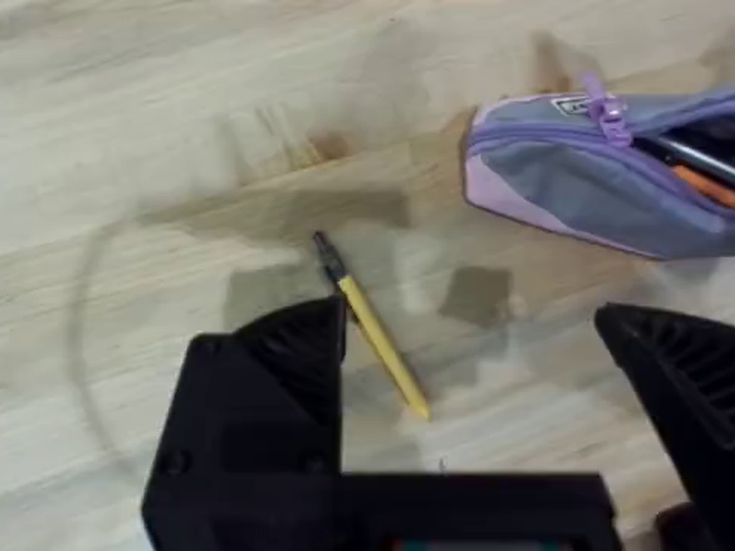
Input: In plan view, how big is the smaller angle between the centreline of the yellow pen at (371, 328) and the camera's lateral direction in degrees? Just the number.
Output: 59
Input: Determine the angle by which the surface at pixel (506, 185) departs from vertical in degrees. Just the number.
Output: 21
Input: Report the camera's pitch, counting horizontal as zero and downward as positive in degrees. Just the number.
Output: 79
